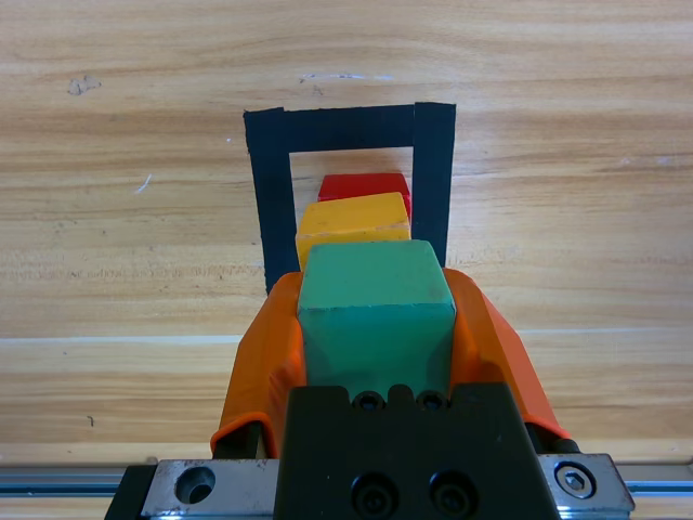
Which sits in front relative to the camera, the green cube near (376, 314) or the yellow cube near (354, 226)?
the green cube
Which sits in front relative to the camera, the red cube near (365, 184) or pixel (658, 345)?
the red cube near (365, 184)
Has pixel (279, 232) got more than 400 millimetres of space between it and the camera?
no
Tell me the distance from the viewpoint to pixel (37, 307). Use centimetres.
~25.9 centimetres
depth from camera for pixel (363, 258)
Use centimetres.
~12.7 centimetres
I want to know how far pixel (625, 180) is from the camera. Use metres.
~0.216 metres
